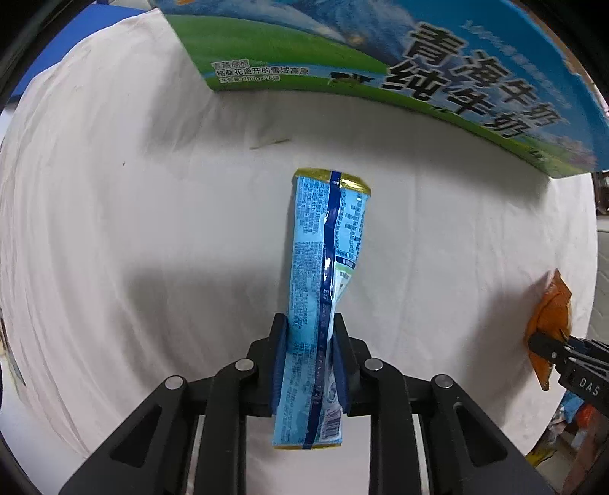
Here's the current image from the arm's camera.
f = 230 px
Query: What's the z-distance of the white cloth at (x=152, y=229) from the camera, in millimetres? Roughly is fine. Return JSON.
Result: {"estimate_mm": 119}
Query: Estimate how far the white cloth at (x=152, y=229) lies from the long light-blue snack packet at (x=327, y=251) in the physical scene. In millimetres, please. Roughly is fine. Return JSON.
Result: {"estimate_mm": 105}
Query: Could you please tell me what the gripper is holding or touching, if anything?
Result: A long light-blue packet
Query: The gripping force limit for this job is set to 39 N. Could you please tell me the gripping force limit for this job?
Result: 39 N
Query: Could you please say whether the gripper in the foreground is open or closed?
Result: Partly closed, around an object
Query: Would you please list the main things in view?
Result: Light-blue packet, printed carton, white cloth, orange wrapper, black grippers
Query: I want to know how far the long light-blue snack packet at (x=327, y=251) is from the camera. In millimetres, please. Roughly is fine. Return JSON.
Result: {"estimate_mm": 109}
